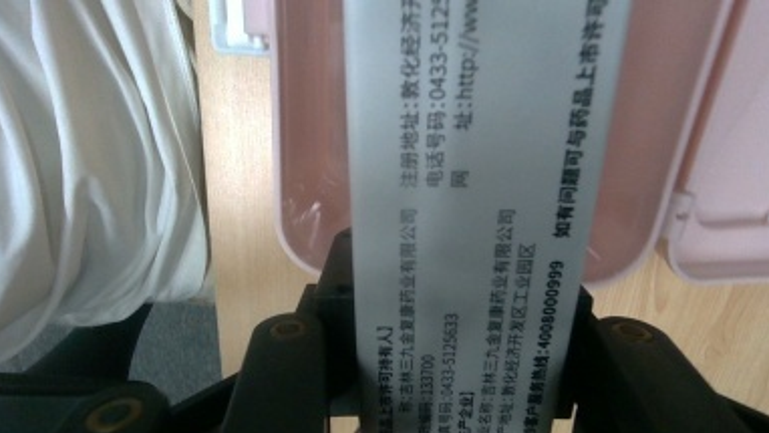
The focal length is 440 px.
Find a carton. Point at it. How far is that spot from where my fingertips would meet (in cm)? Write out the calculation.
Where the fingertips would meet: pixel (424, 266), depth: about 11.2 cm
Carton: pixel (468, 202), depth: about 6.2 cm
Ahead = object depth - fingertip depth = 6.2 - 11.2 = -5.0 cm
Right of the fingertips: about 0.2 cm
Down from the fingertips: about -1.2 cm
Straight-line distance = sqrt(ahead^2 + right^2 + down^2) = sqrt((-5.0)^2 + 0.2^2 + (-1.2)^2) = 5.1 cm
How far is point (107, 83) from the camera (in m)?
0.26
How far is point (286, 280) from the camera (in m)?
0.33
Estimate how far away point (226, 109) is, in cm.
27.9
